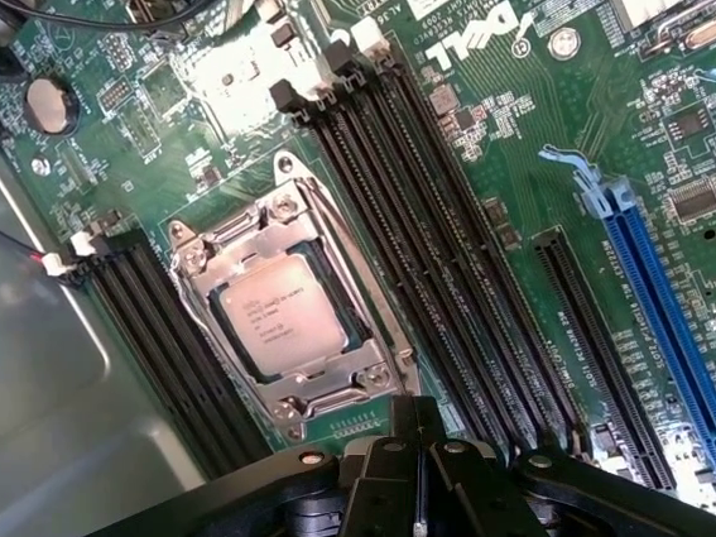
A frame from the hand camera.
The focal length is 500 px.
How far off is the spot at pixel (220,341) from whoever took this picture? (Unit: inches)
8.0

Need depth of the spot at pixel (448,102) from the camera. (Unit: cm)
14.9

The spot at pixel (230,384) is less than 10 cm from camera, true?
No.

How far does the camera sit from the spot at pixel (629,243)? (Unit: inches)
5.3

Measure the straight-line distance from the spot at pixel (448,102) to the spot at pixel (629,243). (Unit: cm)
6.6

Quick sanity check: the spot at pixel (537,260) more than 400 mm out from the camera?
No.

